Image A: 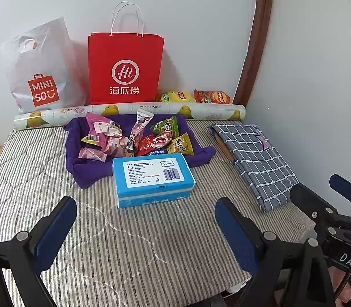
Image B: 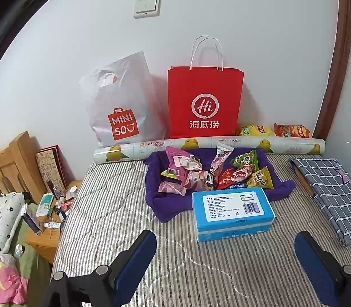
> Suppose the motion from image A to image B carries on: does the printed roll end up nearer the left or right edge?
Right
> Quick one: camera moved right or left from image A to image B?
Left
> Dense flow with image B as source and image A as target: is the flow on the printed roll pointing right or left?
Left
